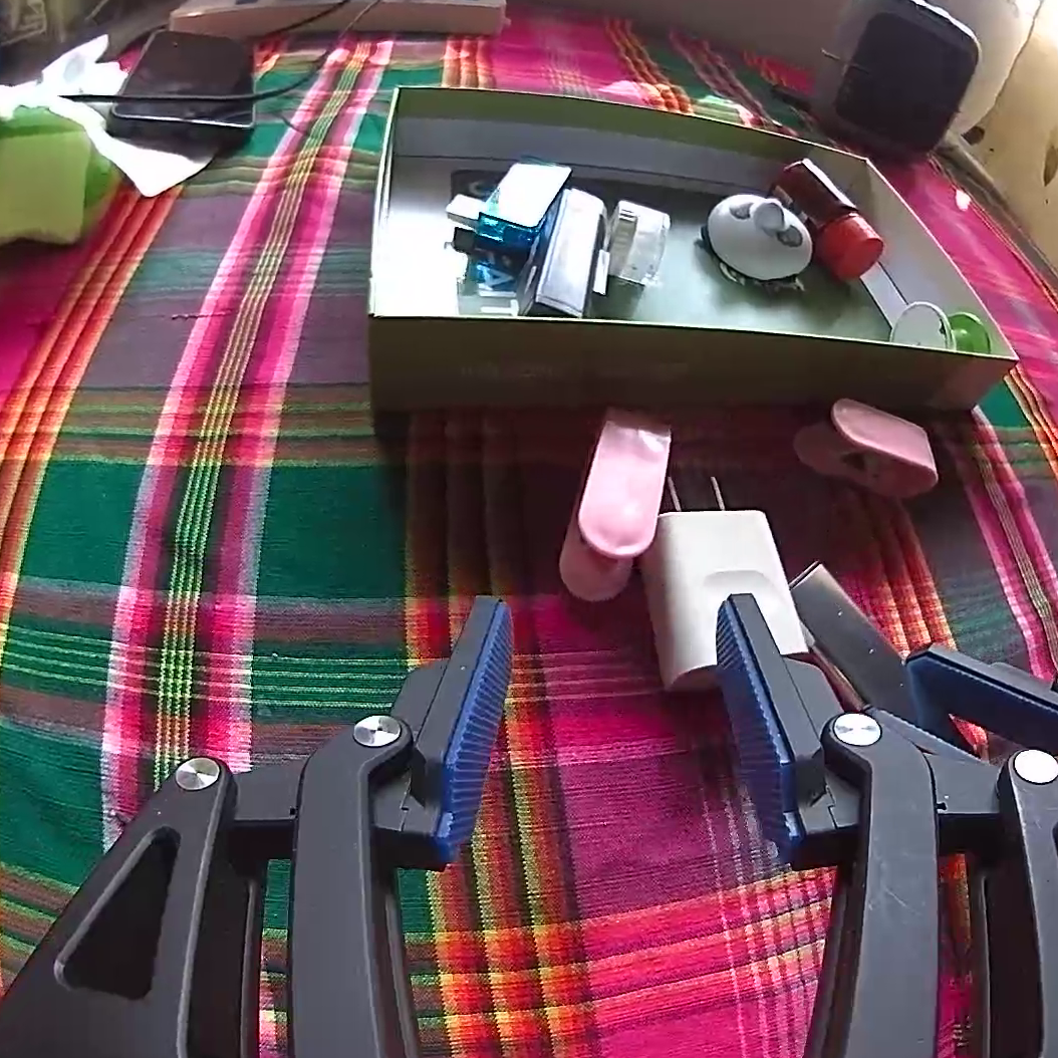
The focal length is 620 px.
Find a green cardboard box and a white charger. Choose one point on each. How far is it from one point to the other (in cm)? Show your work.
Green cardboard box: pixel (698, 338), depth ≈ 16.2 cm
White charger: pixel (703, 556), depth ≈ 14.0 cm
Difference in the image plane ≈ 5.4 cm
Depth difference = 16.2 − 14.0 = 2.2 cm
Distance = √(difference in the image plane² + depth difference²) = √(5.4² + 2.2²) = 5.8 cm
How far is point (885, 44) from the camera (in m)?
0.342
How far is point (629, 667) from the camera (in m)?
0.140
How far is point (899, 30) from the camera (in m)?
0.331
